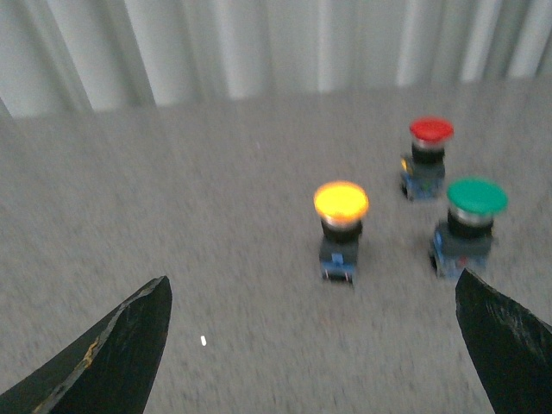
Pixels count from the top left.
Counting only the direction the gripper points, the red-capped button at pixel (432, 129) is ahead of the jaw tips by 22.9 cm.
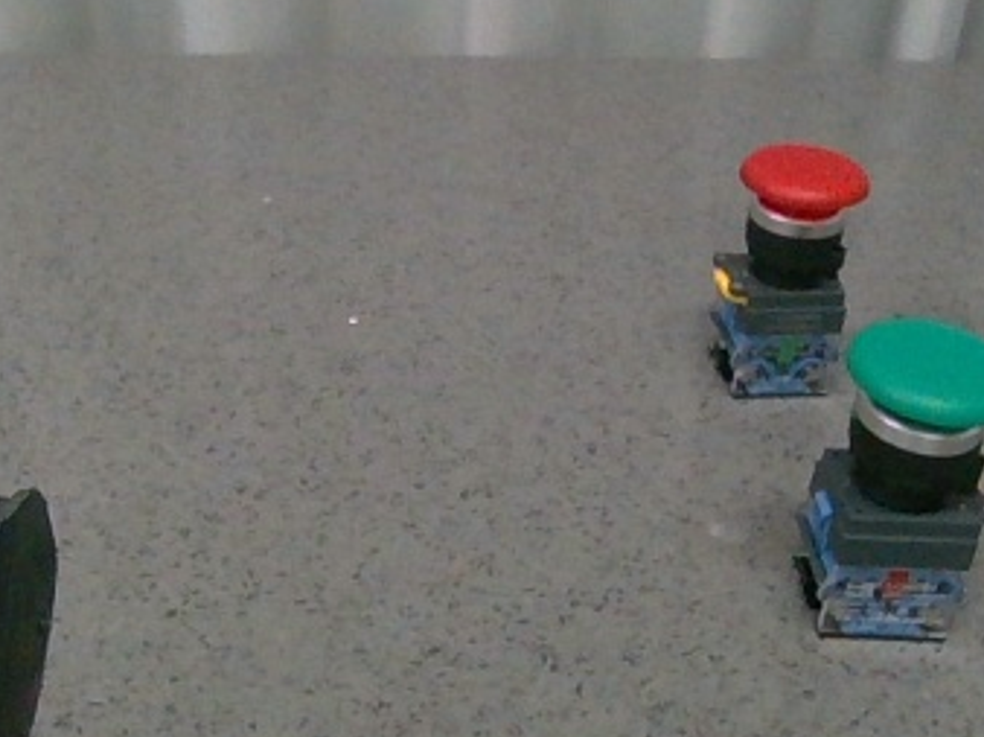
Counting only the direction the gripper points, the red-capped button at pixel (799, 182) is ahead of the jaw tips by 23.4 cm.
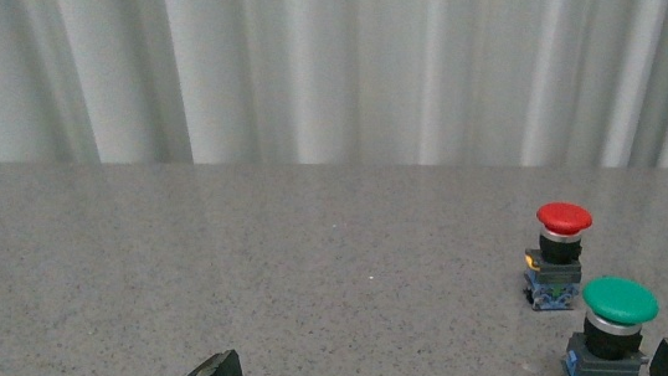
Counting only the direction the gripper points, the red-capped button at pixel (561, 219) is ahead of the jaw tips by 23.4 cm.
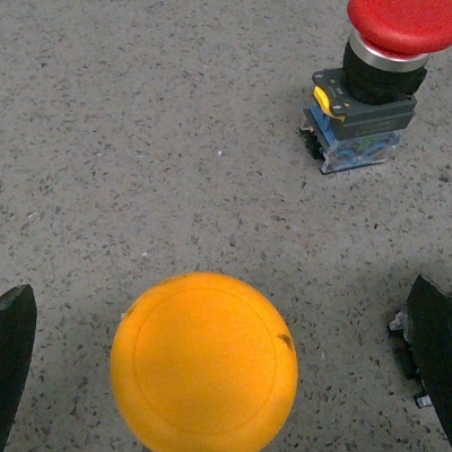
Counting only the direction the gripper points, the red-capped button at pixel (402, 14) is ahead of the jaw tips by 8.3 cm.
